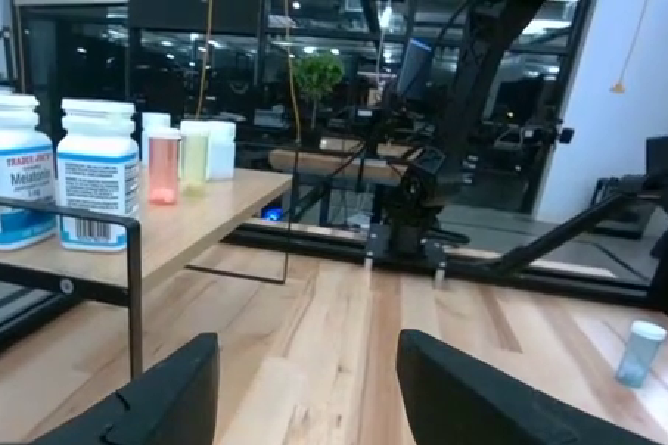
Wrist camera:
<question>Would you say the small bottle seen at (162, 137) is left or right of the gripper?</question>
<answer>left</answer>
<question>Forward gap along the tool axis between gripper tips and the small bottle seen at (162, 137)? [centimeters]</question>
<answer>30.0</answer>
